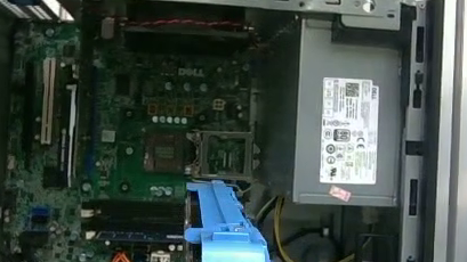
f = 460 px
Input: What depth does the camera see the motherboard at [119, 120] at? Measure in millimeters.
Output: 461
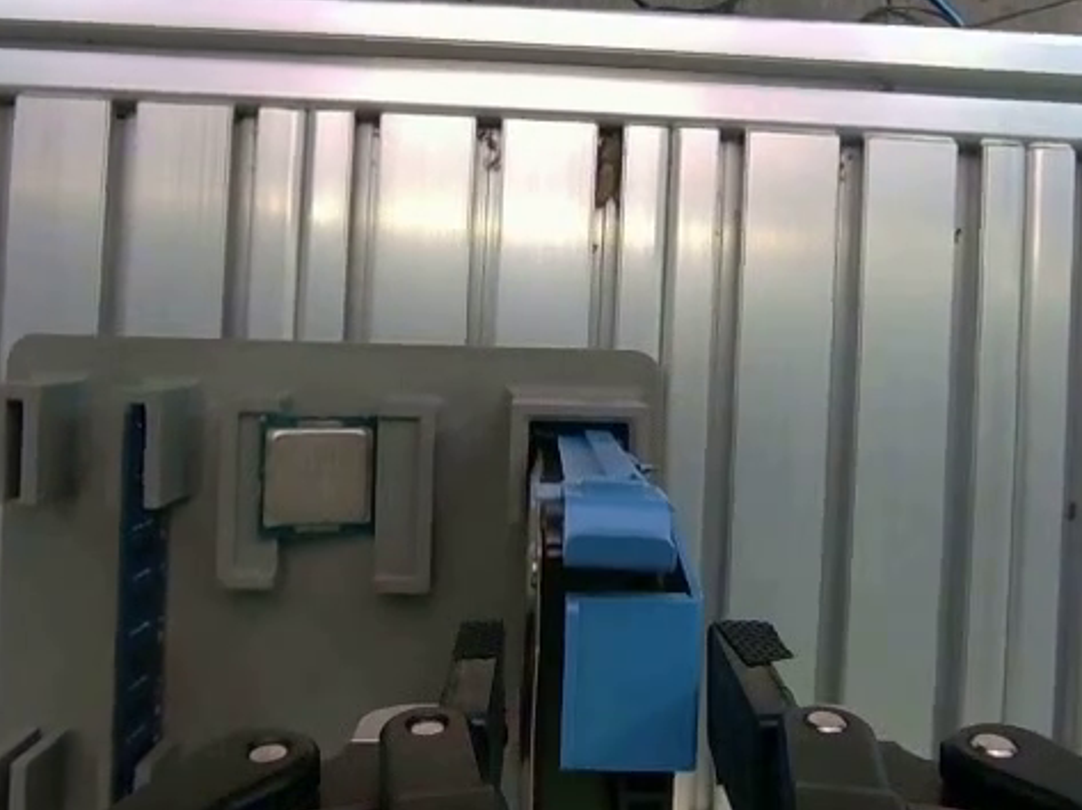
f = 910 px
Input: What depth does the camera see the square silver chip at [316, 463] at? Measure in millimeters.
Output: 276
